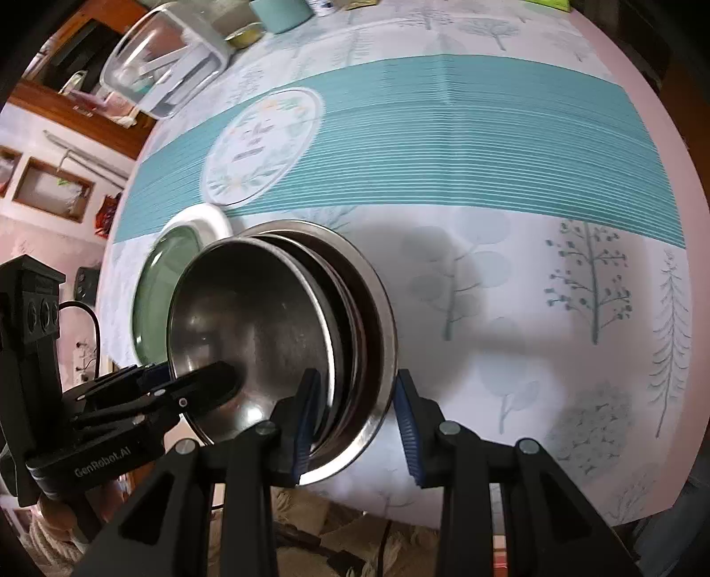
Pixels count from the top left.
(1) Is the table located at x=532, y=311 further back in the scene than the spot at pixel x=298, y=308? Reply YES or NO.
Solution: YES.
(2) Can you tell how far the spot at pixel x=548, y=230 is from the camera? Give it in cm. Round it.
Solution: 16
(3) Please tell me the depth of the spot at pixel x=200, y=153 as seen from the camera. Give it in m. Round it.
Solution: 0.34
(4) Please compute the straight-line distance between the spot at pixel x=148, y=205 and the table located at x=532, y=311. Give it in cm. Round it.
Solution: 61
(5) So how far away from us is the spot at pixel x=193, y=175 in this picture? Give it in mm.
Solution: 330
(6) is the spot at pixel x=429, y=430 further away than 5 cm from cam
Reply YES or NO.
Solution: YES.
